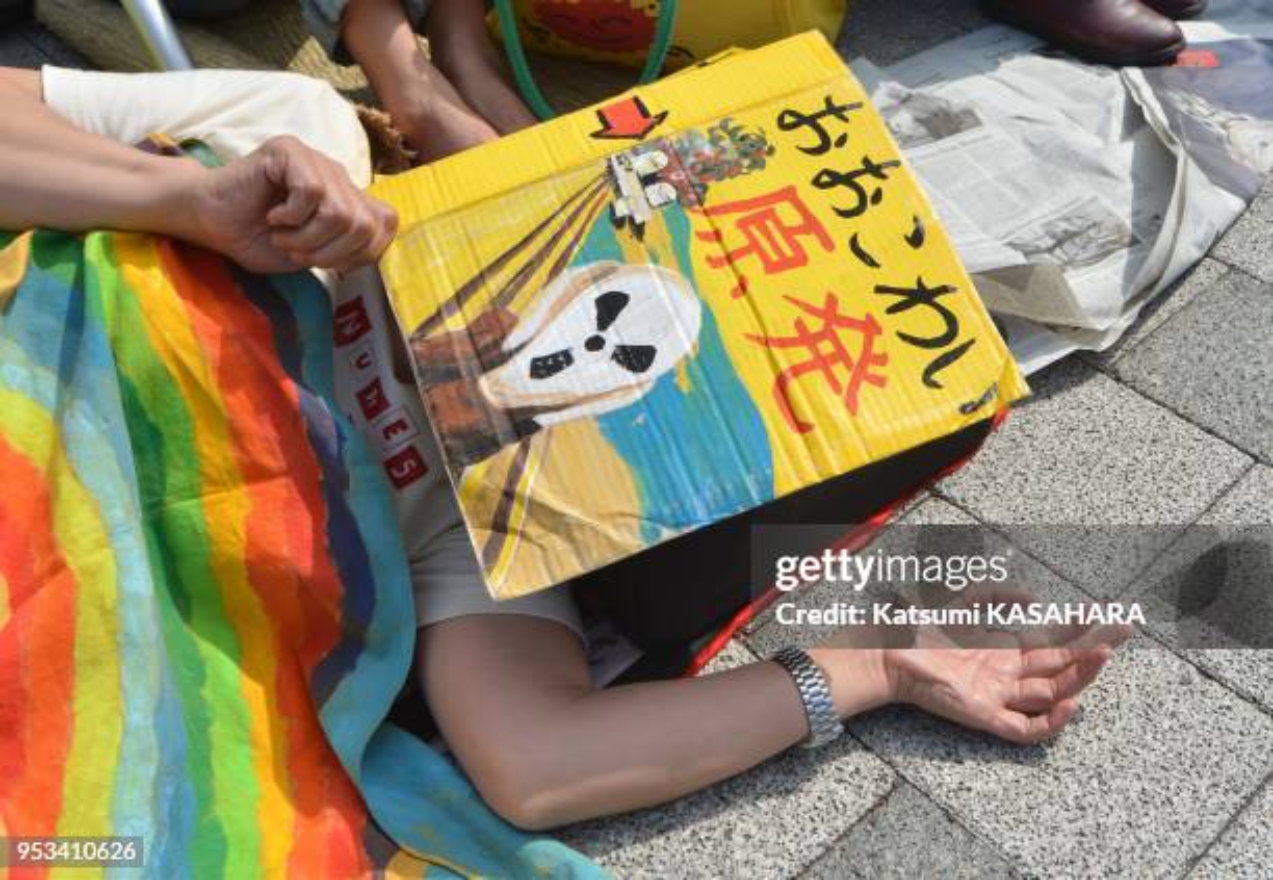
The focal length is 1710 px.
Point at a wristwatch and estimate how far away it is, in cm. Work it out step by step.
Pixel: (812, 695)
Edge pixels: (791, 648), (830, 741)
Size in the image = √((830 - 791)² + (741 - 648)²) = 101 px
Physical size ≈ 6.5 cm
Distance = focal length × physical size / size in the image = 1710 × 6.5 / 101 = 110.0 cm
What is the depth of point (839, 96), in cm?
111.6
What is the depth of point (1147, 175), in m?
1.418
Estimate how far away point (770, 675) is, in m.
1.103
